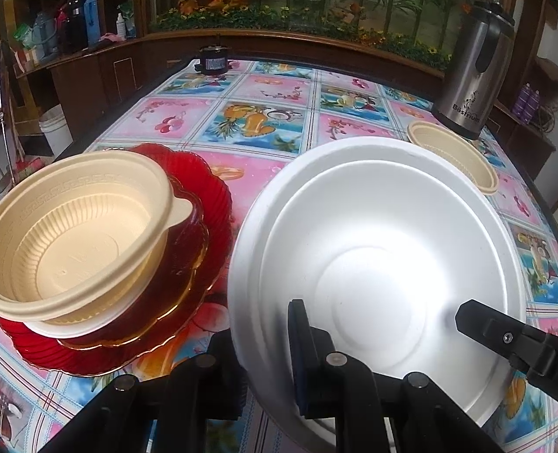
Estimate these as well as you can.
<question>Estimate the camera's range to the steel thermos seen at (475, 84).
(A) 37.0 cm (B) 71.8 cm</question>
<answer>A</answer>
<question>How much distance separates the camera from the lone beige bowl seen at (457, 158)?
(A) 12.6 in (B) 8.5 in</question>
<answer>A</answer>
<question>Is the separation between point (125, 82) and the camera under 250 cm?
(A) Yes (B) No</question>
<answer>A</answer>
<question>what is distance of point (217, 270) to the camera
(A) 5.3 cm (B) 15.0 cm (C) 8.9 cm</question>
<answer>B</answer>
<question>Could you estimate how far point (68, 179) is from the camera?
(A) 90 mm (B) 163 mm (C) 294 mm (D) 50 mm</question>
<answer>B</answer>
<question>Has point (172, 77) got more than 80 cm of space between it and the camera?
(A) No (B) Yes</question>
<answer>A</answer>
